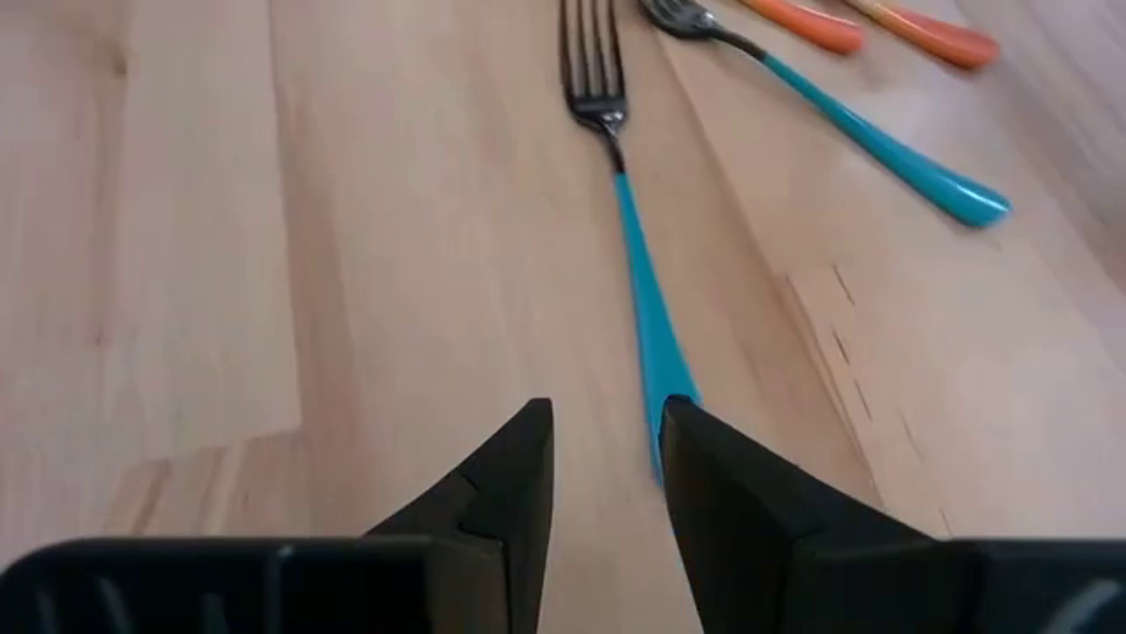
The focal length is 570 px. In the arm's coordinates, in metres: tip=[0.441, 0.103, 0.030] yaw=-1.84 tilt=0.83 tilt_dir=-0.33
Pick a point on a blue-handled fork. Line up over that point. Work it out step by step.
Blue-handled fork: pixel (628, 229)
Going straight down, the gripper lands at: (591, 466)
Offset right in the image ~ 0.013 m
Offset up in the image ~ 0.071 m
Image right, in the arm's axes = (cos(yaw), sin(yaw)) = (cos(-1.84), sin(-1.84)) = (-0.266, -0.964)
Image up, in the arm's axes = (-sin(yaw), cos(yaw)) = (0.964, -0.266)
Move = offset right * image right + offset up * image up = 0.013 * (-0.266, -0.964) + 0.071 * (0.964, -0.266) = (0.065, -0.031) m
New position = tip + move = (0.441, 0.103) + (0.065, -0.031) = (0.506, 0.072) m
Length of the move = sqrt(0.065**2 + (-0.031)**2) = 0.072 m
Lined up before moving (within 0.02 m)? 0.072 >= 0.02, so no
